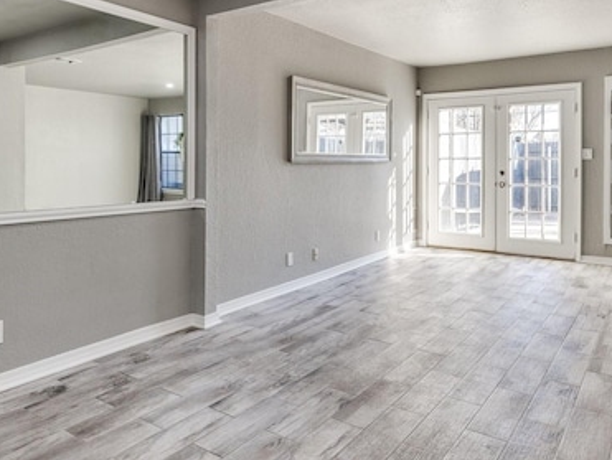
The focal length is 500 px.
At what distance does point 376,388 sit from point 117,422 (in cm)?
133

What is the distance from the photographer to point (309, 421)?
8.35ft

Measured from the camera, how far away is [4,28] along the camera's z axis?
268cm

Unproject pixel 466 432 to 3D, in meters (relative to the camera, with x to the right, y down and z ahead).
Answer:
(0.74, 0.92, 2.44)

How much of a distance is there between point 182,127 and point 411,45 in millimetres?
3204

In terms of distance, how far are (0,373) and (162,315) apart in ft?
3.57

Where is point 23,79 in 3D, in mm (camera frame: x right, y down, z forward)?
(-1605, -859, 2794)

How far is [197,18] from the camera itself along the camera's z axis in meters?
3.66

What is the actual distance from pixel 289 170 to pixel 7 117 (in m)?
2.51

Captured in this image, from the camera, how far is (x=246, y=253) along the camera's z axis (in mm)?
4370

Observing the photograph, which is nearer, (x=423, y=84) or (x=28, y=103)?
(x=28, y=103)

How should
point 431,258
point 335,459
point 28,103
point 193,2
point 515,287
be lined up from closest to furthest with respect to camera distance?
1. point 335,459
2. point 28,103
3. point 193,2
4. point 515,287
5. point 431,258

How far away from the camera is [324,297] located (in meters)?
4.67

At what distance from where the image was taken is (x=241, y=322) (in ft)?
13.1

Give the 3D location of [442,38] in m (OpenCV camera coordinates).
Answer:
(1.51, -2.11, 5.32)

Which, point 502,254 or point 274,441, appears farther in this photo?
point 502,254

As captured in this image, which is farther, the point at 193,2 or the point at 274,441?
the point at 193,2

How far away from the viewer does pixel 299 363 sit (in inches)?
127

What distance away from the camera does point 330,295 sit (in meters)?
4.72

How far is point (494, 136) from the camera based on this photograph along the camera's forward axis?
661cm

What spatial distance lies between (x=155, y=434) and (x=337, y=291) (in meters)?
2.68

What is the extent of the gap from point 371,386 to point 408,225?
14.5 ft

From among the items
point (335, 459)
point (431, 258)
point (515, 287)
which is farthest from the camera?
point (431, 258)
